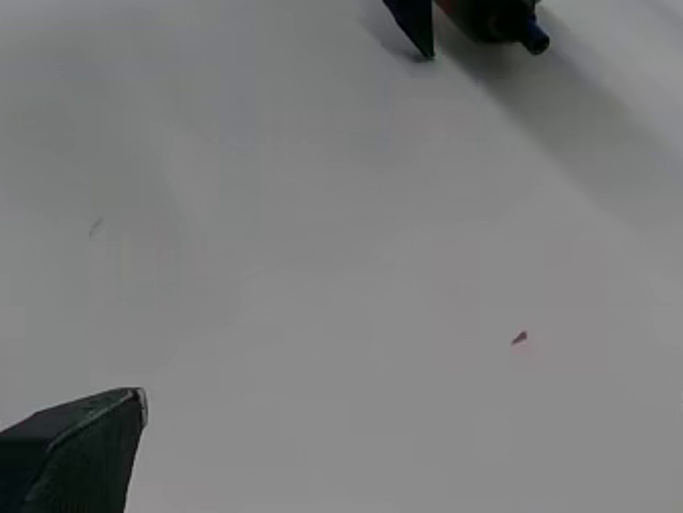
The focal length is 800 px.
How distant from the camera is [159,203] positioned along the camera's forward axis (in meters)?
0.303

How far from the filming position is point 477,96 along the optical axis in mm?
355

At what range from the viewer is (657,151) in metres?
0.338

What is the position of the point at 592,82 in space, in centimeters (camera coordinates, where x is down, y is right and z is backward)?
(-7.7, 11.3, -36.8)

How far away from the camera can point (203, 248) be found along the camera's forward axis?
28.8cm

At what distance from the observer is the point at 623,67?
0.378 meters

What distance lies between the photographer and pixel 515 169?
32.4cm

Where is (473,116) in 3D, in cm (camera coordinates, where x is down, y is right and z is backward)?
(-5.8, 5.6, -34.6)

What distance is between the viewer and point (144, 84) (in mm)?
354

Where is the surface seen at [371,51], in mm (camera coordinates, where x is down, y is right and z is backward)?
(-92, 14, -374)

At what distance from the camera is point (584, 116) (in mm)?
351

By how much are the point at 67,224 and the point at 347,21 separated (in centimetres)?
17.1

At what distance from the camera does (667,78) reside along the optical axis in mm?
376
